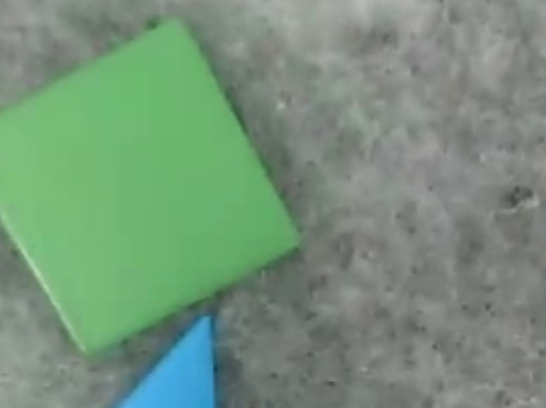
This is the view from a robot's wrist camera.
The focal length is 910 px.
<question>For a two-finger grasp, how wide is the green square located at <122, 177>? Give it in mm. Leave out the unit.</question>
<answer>35</answer>
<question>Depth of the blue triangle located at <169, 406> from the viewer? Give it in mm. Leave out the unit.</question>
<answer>131</answer>
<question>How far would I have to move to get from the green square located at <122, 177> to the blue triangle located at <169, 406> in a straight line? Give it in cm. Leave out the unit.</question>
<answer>3.3</answer>
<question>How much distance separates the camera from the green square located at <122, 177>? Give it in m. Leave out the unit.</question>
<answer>0.127</answer>
